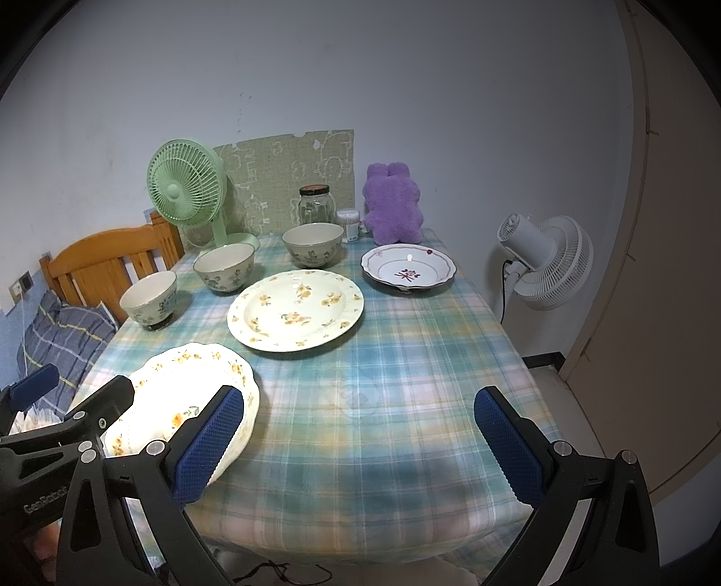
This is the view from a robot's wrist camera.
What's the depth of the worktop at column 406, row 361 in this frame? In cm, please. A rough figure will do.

I'd estimate 35 centimetres.

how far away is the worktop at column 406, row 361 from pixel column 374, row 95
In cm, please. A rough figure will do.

Estimated: 64 centimetres.

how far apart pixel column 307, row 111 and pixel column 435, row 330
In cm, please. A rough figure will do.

The distance is about 61 centimetres.

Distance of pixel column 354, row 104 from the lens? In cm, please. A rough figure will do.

That's 56 centimetres.

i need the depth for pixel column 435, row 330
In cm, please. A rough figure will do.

Around 40 centimetres.

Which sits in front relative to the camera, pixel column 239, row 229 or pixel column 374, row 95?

Pixel column 374, row 95 is closest.

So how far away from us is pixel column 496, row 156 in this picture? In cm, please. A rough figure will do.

64 centimetres.

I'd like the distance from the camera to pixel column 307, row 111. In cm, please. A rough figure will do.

It's roughly 57 centimetres from the lens.

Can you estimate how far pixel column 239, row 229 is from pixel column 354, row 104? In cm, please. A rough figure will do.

48 centimetres or so.

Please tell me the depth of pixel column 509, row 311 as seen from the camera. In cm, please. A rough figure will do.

Roughly 98 centimetres from the viewpoint.

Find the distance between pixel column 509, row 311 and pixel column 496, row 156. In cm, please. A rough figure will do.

Looks like 60 centimetres.

